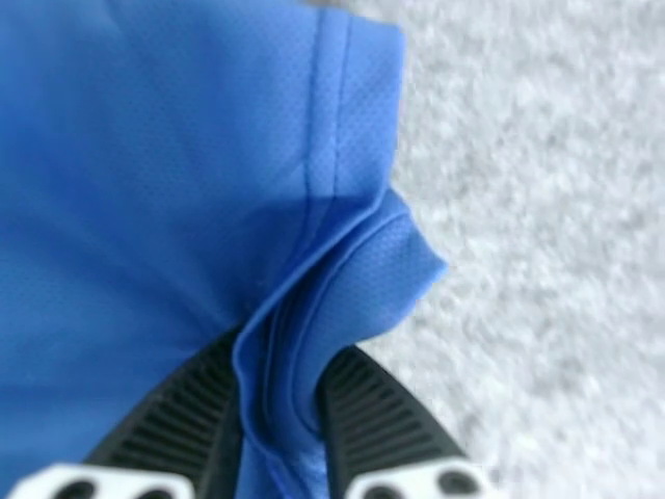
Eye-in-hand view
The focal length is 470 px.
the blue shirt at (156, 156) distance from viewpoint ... 12.9 cm
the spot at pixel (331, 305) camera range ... 11.2 cm
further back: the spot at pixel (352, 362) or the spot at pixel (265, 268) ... the spot at pixel (265, 268)
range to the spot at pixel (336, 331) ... 11.1 cm
